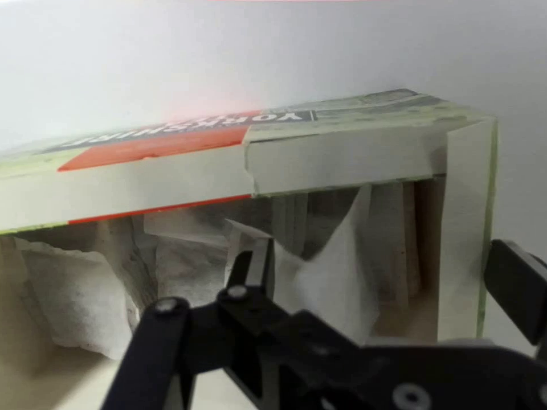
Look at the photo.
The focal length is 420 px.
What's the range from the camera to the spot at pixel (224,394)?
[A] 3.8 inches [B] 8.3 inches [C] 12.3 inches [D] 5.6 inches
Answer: [B]
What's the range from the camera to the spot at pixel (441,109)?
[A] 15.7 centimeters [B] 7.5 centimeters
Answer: [A]
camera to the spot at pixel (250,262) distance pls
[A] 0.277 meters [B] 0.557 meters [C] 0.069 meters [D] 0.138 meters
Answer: [D]
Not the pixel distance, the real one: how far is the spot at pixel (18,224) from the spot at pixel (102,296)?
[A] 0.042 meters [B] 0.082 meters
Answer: [B]
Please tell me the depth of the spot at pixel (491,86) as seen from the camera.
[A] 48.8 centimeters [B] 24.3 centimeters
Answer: [B]
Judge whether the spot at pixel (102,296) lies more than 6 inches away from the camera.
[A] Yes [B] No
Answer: [A]
